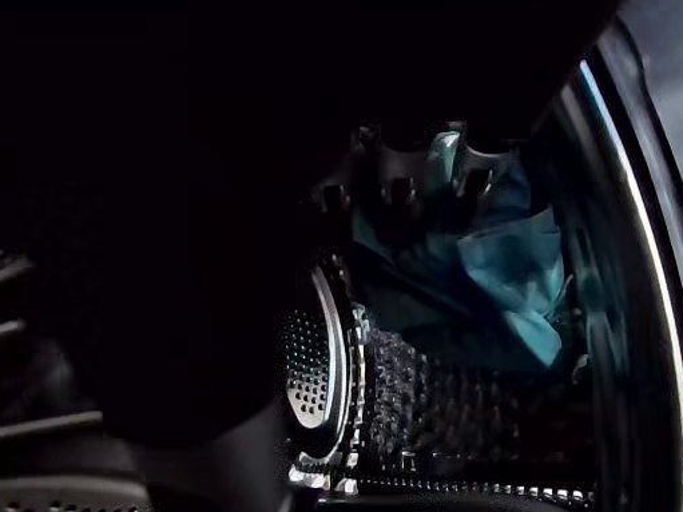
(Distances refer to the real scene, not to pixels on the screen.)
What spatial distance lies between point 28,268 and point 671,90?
0.257m

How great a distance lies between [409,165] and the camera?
11.9 centimetres

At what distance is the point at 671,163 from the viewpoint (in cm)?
19.6

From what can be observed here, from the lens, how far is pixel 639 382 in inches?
7.37

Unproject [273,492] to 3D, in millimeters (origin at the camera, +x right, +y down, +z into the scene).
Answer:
(-15, 52, 88)

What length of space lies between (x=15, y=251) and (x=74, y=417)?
0.647ft

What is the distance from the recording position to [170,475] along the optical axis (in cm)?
7.5

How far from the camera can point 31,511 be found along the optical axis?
229 millimetres

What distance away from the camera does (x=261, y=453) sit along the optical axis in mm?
82

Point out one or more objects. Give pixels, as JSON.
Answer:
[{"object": "teal garment", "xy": [513, 278]}, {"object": "perforated drum", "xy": [467, 413]}]

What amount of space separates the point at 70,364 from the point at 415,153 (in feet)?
0.315

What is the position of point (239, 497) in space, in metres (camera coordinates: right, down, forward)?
(-0.021, 0.050, 0.083)

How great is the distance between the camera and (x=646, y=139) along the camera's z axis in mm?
187

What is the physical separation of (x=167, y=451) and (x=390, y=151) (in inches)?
3.58

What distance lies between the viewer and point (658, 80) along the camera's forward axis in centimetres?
19.0
